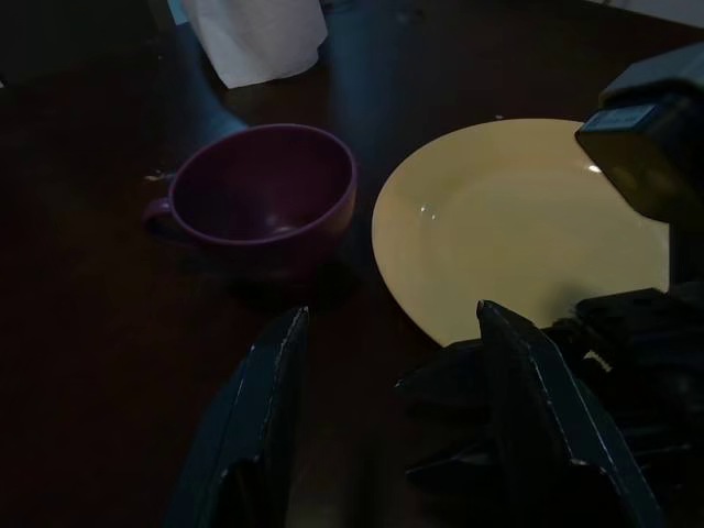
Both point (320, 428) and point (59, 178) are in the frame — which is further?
point (59, 178)

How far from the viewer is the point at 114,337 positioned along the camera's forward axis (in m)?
0.26

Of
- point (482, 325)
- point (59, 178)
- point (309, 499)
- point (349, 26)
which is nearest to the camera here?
point (482, 325)

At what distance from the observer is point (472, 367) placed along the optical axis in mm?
171

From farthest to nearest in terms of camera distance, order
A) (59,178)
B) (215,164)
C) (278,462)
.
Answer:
(59,178) → (215,164) → (278,462)

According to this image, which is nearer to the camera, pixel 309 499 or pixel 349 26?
pixel 309 499

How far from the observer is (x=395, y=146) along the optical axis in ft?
1.21

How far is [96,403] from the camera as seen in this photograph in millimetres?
237

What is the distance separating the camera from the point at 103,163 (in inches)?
15.55

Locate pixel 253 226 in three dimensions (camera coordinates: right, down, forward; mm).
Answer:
(-61, -23, 279)

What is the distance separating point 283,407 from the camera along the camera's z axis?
0.08 m

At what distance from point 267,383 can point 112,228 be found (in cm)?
30.6

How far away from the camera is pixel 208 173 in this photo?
0.848 ft

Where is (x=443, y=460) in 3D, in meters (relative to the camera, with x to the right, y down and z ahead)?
(0.032, 0.068, 0.157)

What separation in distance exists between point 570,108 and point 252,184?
0.28m

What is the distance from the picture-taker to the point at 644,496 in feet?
0.21

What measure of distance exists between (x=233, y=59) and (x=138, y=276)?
257mm

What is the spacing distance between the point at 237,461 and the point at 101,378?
8.66 inches

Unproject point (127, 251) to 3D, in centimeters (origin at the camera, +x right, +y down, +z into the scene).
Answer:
(-15.6, -0.8, 31.4)

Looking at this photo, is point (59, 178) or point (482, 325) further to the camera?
point (59, 178)

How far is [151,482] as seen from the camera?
0.21m

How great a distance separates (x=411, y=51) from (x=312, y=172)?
0.28 meters

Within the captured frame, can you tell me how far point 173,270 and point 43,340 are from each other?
0.08 m
